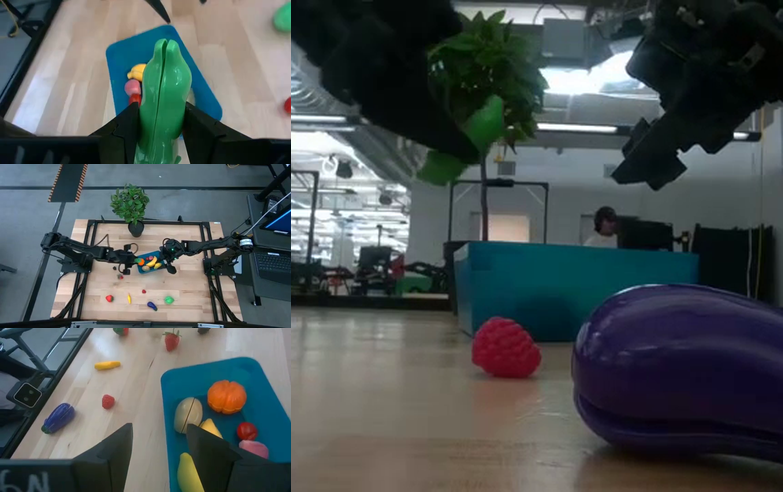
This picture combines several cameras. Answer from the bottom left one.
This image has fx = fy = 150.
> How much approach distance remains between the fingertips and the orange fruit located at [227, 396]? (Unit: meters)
0.103
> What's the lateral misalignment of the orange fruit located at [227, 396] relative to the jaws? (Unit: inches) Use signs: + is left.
-4.1
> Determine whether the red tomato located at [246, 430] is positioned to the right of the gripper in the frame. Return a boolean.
True
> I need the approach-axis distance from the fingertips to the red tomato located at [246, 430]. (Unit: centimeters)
8.2
